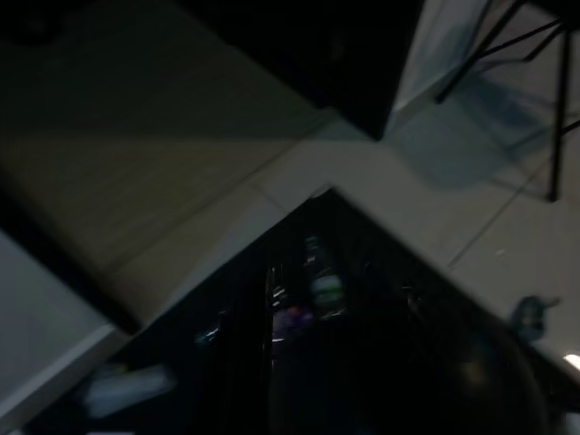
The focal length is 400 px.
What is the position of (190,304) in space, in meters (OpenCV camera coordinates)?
(-0.212, 0.185, 0.853)

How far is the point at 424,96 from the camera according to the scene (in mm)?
1137

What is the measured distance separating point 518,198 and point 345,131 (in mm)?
471

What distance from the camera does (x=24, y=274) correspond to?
1.703 feet

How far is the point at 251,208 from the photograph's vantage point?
99.3 cm

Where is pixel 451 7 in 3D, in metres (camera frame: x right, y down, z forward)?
(0.362, -0.470, 0.913)

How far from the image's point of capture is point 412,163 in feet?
3.518

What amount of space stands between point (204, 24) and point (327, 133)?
0.668 metres

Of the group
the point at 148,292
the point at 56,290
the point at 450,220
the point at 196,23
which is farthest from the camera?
the point at 196,23

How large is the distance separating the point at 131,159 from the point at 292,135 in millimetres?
441

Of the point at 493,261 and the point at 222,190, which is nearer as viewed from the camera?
the point at 493,261

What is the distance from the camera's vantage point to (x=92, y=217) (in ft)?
3.210

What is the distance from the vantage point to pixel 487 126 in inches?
45.19

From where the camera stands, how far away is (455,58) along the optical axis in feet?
3.745

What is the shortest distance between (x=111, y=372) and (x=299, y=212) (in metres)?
0.522

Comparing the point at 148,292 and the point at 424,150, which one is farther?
the point at 424,150

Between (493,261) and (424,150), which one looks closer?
(493,261)

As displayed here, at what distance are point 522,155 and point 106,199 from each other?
1091 mm

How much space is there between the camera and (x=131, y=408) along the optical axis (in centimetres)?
73.9

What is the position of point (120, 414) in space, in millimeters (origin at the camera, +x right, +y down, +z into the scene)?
(-313, 363, 735)

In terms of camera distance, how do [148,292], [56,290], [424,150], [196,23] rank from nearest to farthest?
[56,290] → [148,292] → [424,150] → [196,23]

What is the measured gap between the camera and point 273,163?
107.5 cm

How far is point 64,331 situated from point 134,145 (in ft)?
1.946
